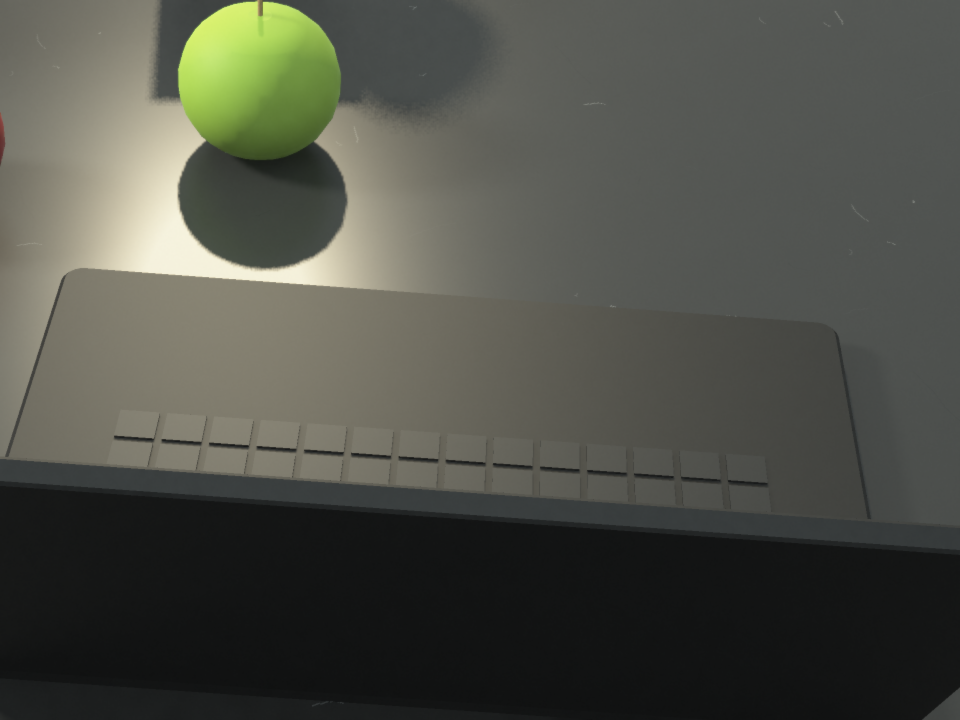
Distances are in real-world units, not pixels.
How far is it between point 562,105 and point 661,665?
46.0cm

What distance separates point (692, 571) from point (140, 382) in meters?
0.348

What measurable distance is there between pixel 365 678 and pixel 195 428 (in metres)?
0.164

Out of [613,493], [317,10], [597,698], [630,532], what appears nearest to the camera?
[630,532]

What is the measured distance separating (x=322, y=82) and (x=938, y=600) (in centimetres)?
48.4

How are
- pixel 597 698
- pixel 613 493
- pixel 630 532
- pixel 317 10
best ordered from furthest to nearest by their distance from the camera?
pixel 317 10, pixel 613 493, pixel 597 698, pixel 630 532

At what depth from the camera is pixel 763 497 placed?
0.809m

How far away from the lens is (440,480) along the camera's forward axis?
80.5 cm

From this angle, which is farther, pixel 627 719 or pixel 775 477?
pixel 775 477

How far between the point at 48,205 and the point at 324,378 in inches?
7.47

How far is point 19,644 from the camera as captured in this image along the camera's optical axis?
68.1 cm

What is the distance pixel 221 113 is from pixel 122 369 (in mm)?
164

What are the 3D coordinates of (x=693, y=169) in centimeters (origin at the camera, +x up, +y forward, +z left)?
(9.5, 101.5, -10.7)

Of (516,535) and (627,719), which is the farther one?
(627,719)

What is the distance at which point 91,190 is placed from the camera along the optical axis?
3.162 feet

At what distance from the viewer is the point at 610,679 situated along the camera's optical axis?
677 mm

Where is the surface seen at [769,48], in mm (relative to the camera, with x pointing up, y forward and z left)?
(171, 1115, -159)

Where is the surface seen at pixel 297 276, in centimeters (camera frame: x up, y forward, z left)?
(3.8, 92.3, 8.3)

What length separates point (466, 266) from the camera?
3.077 ft

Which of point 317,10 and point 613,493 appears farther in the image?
point 317,10

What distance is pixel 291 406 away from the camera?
83.3 cm

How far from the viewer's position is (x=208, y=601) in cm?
61.6

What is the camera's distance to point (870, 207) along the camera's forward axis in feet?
3.281
